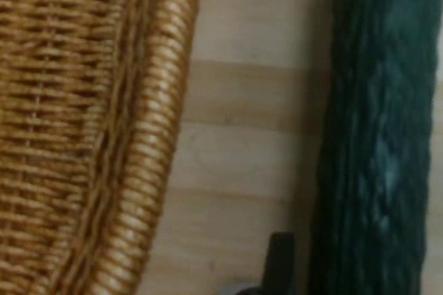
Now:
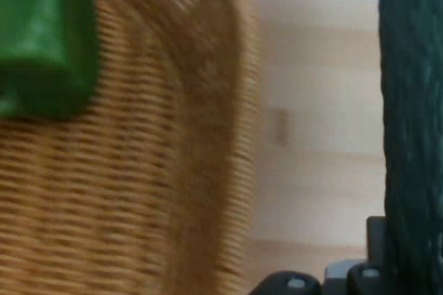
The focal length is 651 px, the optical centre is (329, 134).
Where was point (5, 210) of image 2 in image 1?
out of view
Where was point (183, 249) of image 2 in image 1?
[131, 64]
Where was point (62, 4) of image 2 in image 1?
out of view
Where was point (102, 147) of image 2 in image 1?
out of view
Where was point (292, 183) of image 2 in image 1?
out of view
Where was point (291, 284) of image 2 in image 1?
on the gripper
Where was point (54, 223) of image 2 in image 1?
out of view
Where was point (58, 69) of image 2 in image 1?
out of view
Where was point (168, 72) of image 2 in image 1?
out of view
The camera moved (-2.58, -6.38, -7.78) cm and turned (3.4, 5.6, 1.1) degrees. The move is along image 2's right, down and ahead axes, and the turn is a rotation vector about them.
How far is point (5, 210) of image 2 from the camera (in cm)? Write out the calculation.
Same point in image 1: out of view, so can't triangulate
Depth by eye ≈ 31.8 cm
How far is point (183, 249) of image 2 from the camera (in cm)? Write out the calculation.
Same point in image 1: (131, 64)
Lens distortion: small
With the camera's turn undone = (131, 64) rotated by (-3.4, -5.6, -1.1) degrees = (59, 106)
Shift in y = 106 - 249 = -143 px
Pixels from centre = 106 - 134 = -28 px
Depth = (focal length × move down - pixels from centre × move ahead) / shift = (651 × (-6.38) - (-28) × (-7.78)) / (-143) = (-4153.38 - 217.84) / (-143) = -4371.22 / (-143) = 30.6 cm
